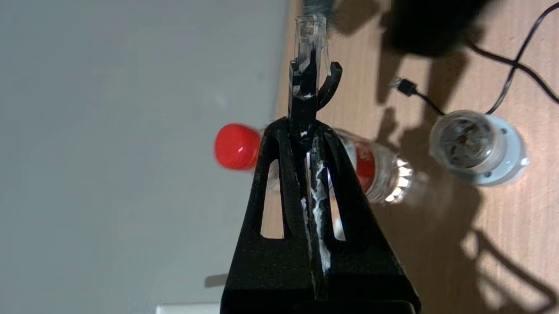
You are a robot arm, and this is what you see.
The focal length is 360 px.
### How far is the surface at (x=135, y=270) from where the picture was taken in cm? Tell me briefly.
Estimated at 36.8 centimetres.

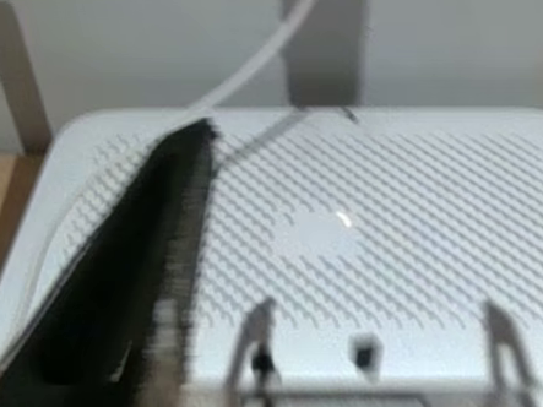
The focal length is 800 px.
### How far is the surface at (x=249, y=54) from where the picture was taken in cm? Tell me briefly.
Estimated at 30.4 centimetres.

